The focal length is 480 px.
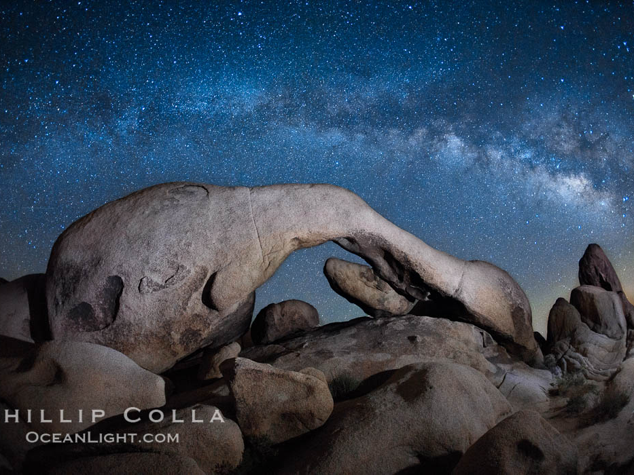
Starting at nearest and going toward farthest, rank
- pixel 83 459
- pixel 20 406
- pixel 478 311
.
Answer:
pixel 83 459
pixel 20 406
pixel 478 311

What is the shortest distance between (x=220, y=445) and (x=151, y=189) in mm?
4608

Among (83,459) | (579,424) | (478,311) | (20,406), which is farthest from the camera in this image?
(478,311)

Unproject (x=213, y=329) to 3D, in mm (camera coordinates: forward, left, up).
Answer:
(7583, 1657, -1468)

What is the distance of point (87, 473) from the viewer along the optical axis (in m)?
4.24

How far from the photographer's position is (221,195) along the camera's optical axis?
794 cm

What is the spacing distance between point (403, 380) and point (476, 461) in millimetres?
1411

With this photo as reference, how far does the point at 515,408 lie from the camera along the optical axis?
7.25 m

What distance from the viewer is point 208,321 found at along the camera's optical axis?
7.51 m

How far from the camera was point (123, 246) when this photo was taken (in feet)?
23.5

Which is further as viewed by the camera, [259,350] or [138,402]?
[259,350]

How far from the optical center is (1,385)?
5.35 m

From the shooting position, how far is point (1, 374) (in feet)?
18.1

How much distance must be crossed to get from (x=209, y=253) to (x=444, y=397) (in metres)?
4.05

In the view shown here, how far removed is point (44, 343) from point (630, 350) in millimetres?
9369

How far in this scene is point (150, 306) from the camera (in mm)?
7124

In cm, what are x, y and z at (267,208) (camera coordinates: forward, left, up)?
(788, 82, 48)

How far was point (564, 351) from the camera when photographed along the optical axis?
9015 millimetres

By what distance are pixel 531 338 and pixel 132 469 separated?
23.9 ft

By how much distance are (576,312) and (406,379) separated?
5.39 meters

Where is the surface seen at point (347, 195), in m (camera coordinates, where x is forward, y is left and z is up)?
(8.38, -0.53, 0.74)

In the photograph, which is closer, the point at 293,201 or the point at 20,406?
the point at 20,406

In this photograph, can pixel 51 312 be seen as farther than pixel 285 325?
No
